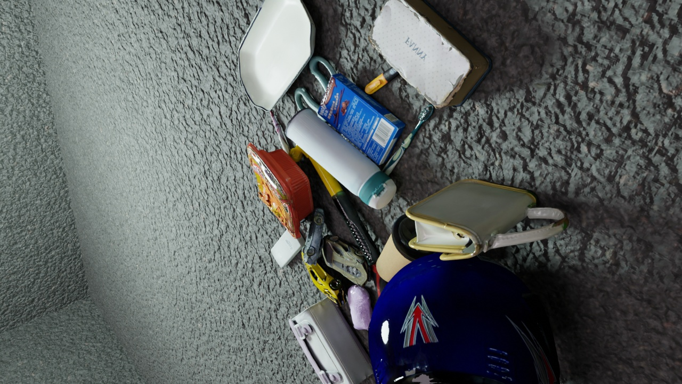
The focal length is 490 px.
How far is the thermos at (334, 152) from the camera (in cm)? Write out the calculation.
Opposite edges: (292, 118), (390, 201)
True size across the view ~ 22.9 cm
Apparent size = sqrt((390 - 292)**2 + (201 - 118)**2) = 128 px
Depth = focal length * true size / apparent size = 490 * 22.9 / 128 = 87.7 cm
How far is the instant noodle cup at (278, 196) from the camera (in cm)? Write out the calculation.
Opposite edges: (249, 143), (308, 215)
True size across the view ~ 19.6 cm
Apparent size = sqrt((308 - 249)**2 + (215 - 143)**2) = 93 px
Depth = focal length * true size / apparent size = 490 * 19.6 / 93 = 103.3 cm
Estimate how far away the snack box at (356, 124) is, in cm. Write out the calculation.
Opposite edges: (325, 92), (393, 146)
True size across the view ~ 15.1 cm
Apparent size = sqrt((393 - 325)**2 + (146 - 92)**2) = 87 px
Depth = focal length * true size / apparent size = 490 * 15.1 / 87 = 85.0 cm
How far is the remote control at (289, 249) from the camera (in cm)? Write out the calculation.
Opposite edges: (302, 237), (279, 266)
True size across the view ~ 9.0 cm
Apparent size = sqrt((302 - 279)**2 + (266 - 237)**2) = 37 px
Depth = focal length * true size / apparent size = 490 * 9.0 / 37 = 119.2 cm
